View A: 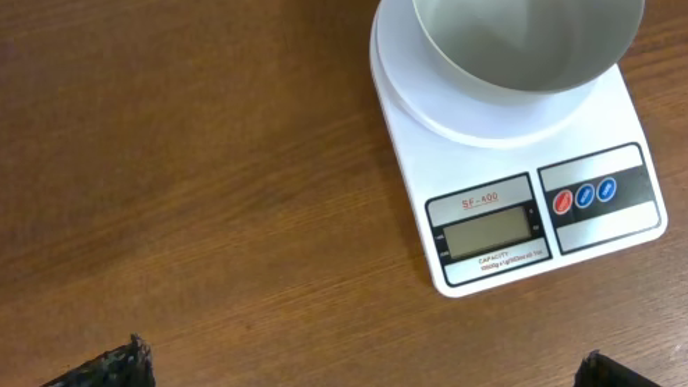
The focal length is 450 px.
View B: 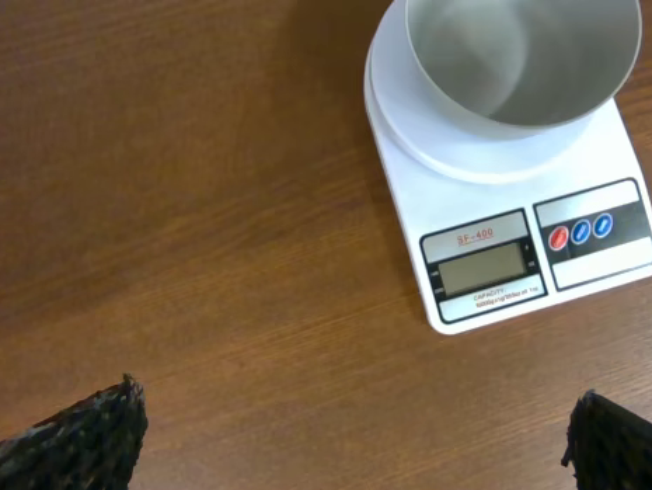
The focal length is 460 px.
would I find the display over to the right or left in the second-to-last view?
right
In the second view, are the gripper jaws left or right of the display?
left
